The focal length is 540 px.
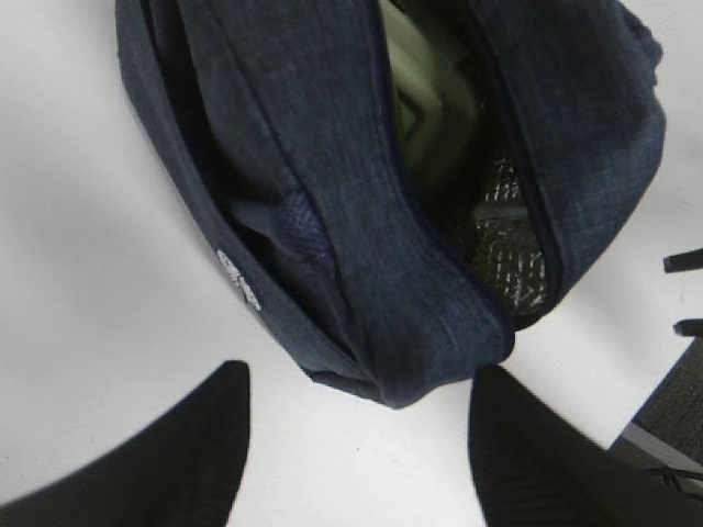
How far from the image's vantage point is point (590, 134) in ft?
0.601

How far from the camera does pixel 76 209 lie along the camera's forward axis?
321 millimetres

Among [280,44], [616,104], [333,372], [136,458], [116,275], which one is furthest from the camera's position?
[116,275]

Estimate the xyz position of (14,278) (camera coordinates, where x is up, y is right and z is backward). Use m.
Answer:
(-0.018, -0.192, -0.311)

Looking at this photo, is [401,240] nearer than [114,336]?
Yes

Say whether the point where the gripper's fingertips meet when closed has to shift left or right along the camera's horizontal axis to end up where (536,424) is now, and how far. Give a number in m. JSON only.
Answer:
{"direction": "right", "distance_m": 0.028}

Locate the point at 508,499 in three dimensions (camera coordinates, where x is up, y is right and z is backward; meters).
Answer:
(-0.040, 0.025, -0.087)

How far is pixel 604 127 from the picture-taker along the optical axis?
0.598 ft

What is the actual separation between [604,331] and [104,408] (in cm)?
30.4

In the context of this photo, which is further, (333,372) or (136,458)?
(333,372)

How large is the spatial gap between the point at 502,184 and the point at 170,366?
0.209 meters

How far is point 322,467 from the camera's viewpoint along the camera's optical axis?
1.026 feet

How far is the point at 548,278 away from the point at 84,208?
26.6 centimetres

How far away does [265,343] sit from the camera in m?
0.320

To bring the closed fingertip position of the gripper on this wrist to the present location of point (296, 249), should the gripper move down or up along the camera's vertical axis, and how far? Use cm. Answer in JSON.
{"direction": "up", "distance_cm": 3.4}

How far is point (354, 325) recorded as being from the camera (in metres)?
0.150

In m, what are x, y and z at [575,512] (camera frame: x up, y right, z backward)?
(-0.033, 0.028, -0.068)

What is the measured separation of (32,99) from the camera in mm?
330

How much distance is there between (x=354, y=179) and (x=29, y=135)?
271 mm

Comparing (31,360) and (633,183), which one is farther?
(31,360)

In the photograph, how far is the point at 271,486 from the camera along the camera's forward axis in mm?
308

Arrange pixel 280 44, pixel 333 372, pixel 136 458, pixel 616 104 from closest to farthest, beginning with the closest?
1. pixel 136 458
2. pixel 280 44
3. pixel 616 104
4. pixel 333 372

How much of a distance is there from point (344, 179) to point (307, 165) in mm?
11

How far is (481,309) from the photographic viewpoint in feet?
0.565

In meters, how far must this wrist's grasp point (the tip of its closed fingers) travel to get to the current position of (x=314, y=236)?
0.043

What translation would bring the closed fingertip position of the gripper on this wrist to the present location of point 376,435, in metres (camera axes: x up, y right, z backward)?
(-0.076, 0.012, -0.199)

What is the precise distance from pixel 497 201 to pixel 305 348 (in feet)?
0.356
